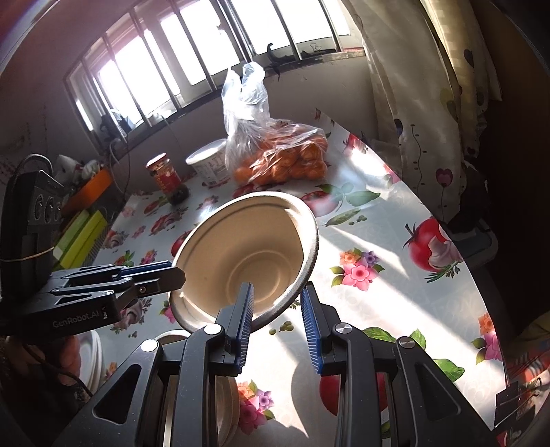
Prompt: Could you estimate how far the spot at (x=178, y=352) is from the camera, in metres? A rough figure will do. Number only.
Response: 0.07

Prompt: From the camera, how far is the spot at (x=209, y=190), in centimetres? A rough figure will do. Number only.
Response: 51

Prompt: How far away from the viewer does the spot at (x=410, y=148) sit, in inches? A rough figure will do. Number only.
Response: 14

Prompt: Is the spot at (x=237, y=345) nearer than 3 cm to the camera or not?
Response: No.

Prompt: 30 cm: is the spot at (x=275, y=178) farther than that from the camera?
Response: Yes.

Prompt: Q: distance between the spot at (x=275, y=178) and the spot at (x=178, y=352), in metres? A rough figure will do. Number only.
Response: 0.36

